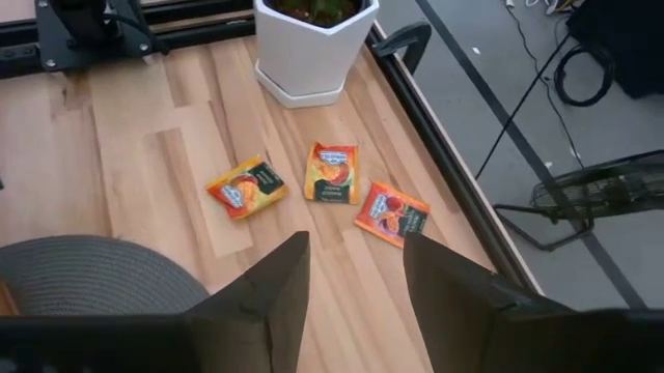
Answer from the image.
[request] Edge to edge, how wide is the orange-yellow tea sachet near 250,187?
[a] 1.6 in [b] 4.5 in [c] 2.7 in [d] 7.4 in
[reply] c
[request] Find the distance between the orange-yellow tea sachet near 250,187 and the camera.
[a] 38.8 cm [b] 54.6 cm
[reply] a
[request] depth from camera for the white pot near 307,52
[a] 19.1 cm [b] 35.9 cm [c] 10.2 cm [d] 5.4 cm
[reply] b
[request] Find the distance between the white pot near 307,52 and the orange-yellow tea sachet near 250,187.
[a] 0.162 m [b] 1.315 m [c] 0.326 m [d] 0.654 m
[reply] a
